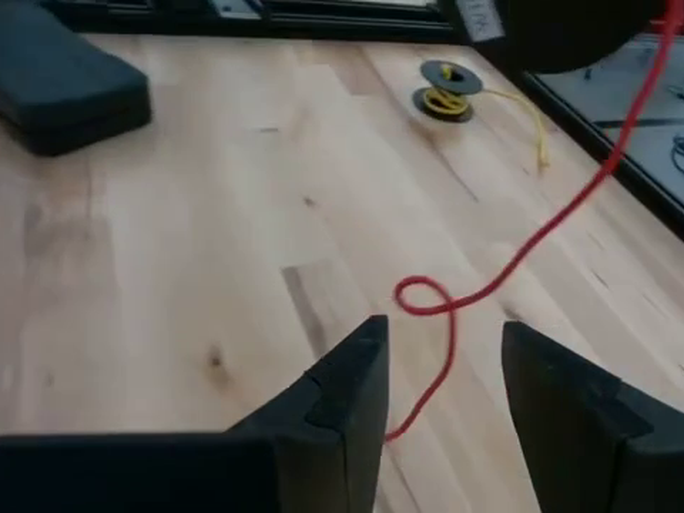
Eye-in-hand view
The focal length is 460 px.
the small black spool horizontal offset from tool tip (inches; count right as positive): 1.9
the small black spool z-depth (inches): 18.5
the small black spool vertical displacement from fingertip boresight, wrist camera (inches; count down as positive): -2.2
